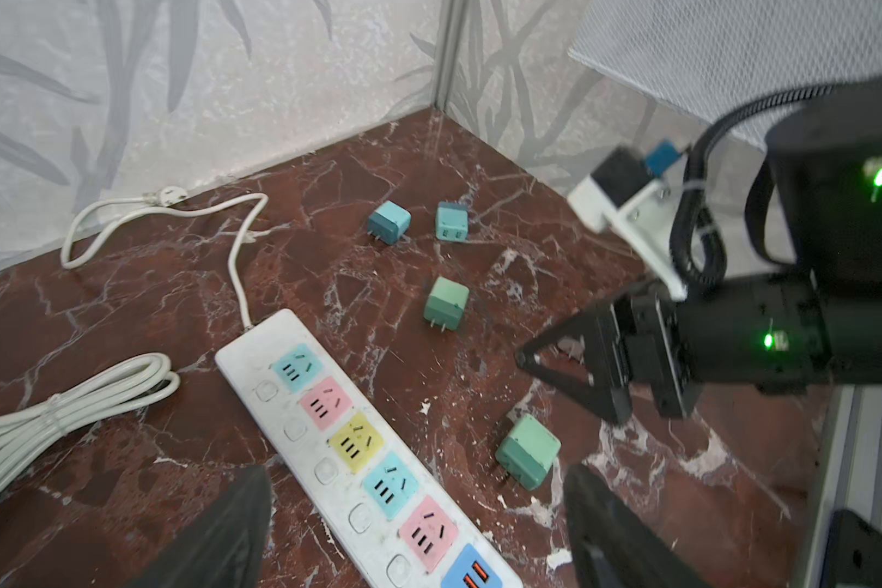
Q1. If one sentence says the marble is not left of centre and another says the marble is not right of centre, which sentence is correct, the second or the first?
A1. The first

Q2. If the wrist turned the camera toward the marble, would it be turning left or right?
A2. Right

